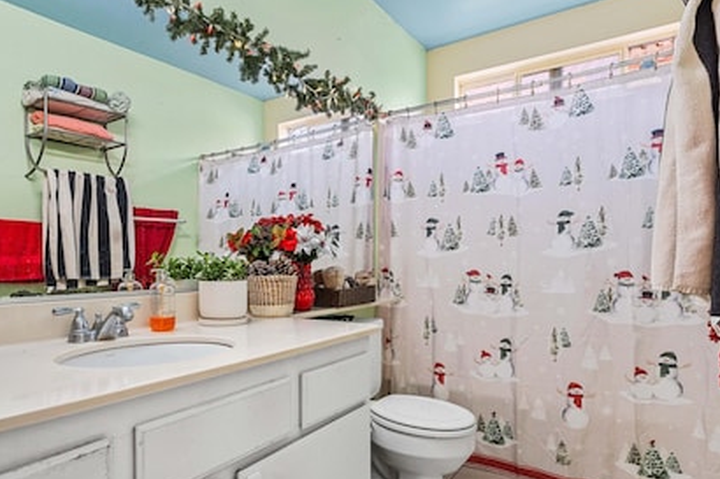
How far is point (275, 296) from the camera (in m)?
1.686
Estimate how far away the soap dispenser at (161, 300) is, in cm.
146.5
